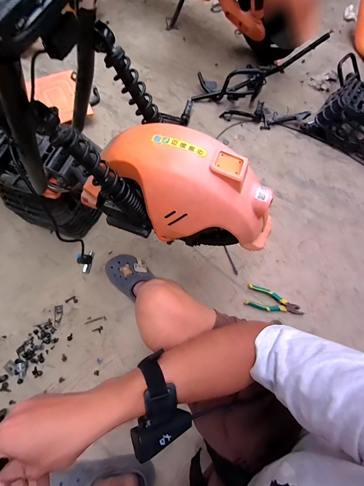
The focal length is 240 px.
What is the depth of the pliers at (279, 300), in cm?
80.8
